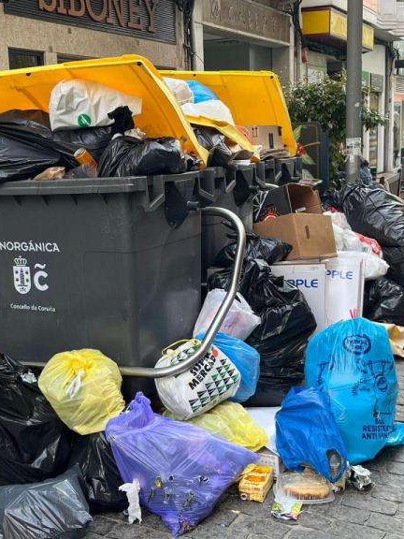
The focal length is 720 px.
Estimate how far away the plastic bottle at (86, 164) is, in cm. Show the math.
Endpoints: (84, 148), (84, 177)
True size ≈ 15.1 cm
Size in pixels = 177 - 148 = 29 px
Distance = focal length × true size / size in pixels = 720 × 15.1 / 29 = 374.9 cm
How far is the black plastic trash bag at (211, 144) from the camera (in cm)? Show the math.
Endpoints: (206, 127), (223, 166)
True size ≈ 26.4 cm
Size in pixels = √((223 - 206)² + (166 - 127)²) = 43 px
Distance = focal length × true size / size in pixels = 720 × 26.4 / 43 = 442.0 cm
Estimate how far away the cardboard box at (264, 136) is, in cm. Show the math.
Endpoints: (247, 137), (282, 136)
True size ≈ 28.4 cm
Size in pixels = √((282 - 247)² + (137 - 136)²) = 35 px
Distance = focal length × true size / size in pixels = 720 × 28.4 / 35 = 584.2 cm
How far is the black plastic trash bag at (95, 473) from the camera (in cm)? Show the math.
Endpoints: (84, 436), (111, 512)
True size ≈ 35.6 cm
Size in pixels = √((111 - 84)² + (512 - 436)²) = 81 px
Distance = focal length × true size / size in pixels = 720 × 35.6 / 81 = 316.4 cm
